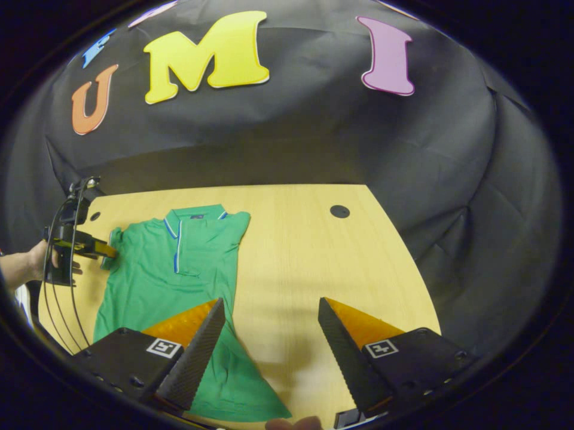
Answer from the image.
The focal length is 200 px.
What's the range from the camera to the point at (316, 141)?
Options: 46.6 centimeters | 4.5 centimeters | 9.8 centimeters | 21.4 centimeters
46.6 centimeters
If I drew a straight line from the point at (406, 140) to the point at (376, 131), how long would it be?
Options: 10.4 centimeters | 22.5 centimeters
10.4 centimeters
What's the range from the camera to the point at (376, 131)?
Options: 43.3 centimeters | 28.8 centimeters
43.3 centimeters
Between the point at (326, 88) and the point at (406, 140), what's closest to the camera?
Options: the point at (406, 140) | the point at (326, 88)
the point at (326, 88)
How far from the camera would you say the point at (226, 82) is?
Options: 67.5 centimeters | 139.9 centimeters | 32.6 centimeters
32.6 centimeters
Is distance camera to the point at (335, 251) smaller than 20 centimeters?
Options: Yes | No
No
